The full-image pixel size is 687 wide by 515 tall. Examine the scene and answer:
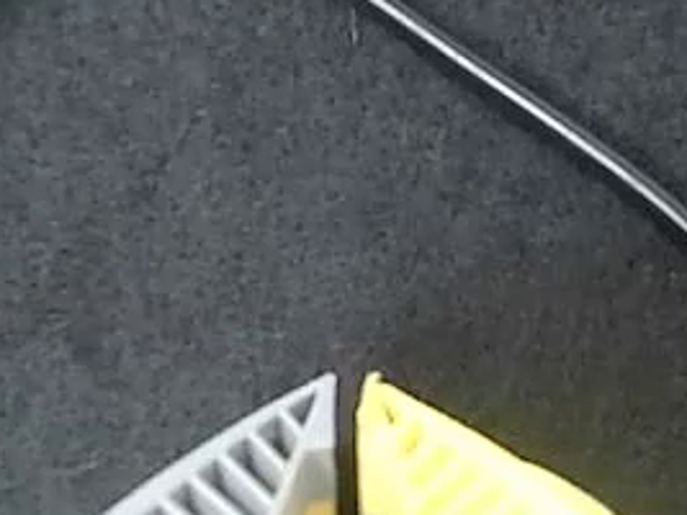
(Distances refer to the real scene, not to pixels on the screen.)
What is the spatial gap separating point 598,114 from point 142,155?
0.05m

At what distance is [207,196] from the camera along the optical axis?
13.8cm

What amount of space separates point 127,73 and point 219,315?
3.1cm

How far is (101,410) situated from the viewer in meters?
0.14

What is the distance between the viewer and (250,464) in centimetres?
11.4

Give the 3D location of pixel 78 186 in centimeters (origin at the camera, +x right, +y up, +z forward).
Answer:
(-3.1, 0.8, 13.9)

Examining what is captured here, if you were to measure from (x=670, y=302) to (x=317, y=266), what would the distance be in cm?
4.0

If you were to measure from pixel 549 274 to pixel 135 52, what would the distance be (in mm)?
55

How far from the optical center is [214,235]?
137 mm

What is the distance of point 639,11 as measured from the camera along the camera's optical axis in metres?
0.13

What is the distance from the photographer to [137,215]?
13.8 cm

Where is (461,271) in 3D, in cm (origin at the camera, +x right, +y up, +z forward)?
(1.4, -0.2, 13.4)

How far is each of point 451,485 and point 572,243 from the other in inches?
1.45

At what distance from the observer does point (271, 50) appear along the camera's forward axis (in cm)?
13.7

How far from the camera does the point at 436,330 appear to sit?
0.440 feet

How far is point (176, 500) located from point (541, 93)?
0.06 m

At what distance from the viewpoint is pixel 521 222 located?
133 mm

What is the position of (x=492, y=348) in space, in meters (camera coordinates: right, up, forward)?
(0.017, -0.010, 0.133)
